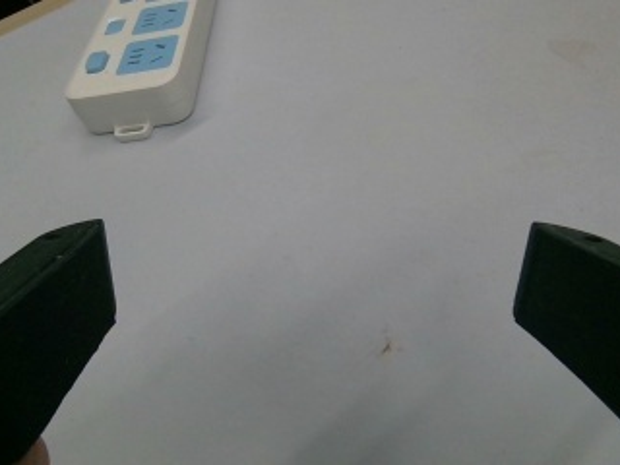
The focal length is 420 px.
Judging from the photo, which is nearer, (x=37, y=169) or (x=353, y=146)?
(x=353, y=146)

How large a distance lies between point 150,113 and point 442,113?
16.2cm

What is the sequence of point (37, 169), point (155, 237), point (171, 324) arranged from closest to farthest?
point (171, 324)
point (155, 237)
point (37, 169)

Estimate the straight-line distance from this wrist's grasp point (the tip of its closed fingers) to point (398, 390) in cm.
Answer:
7.0

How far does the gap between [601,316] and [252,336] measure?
11.7 centimetres

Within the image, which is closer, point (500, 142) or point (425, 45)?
point (500, 142)

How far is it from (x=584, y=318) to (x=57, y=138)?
28.4cm

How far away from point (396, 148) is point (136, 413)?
6.52 inches

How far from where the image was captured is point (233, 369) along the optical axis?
0.158m

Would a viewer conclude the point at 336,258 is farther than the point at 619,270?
Yes

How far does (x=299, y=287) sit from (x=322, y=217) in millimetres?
37

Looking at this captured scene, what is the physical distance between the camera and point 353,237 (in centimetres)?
18.6

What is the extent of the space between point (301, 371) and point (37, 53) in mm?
338

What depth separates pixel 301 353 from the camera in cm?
15.9

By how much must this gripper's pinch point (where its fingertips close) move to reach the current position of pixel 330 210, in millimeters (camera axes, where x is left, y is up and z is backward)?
(-6, 12, -84)

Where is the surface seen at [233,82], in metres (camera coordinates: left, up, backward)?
(0.049, 0.095, -0.264)

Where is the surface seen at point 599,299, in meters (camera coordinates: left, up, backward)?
(-0.052, -0.012, -0.078)

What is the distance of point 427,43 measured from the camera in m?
0.261

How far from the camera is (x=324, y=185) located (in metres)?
0.205

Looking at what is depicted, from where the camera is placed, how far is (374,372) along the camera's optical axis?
152mm

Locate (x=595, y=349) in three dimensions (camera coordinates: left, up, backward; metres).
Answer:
(-0.052, -0.021, -0.080)

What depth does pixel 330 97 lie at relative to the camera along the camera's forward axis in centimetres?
24.3

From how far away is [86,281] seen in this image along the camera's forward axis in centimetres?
7.8

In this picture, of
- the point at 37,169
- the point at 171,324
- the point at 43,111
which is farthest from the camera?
the point at 43,111

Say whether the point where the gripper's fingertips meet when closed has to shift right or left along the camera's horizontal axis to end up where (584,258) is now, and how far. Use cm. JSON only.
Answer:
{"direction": "right", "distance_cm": 4.8}

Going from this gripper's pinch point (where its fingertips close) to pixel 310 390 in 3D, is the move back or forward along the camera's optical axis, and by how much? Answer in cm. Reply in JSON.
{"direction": "forward", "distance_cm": 3.9}

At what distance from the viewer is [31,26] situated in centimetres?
35.6
